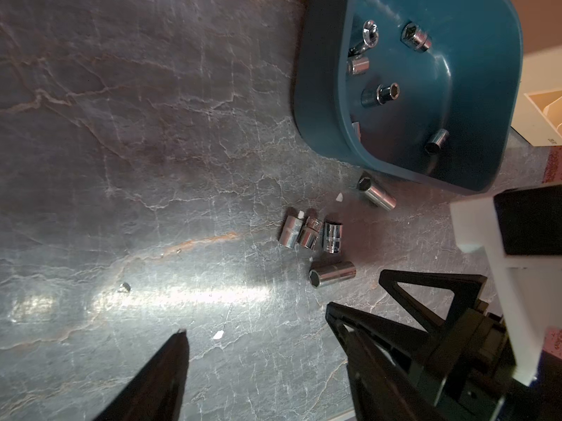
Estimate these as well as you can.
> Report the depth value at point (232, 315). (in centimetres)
19.2 centimetres
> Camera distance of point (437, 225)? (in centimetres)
34.8 centimetres
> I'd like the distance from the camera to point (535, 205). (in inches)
4.7 inches
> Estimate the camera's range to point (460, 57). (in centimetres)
27.9 centimetres
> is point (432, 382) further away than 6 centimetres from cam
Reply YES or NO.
YES
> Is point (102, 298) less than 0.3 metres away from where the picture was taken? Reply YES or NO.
YES
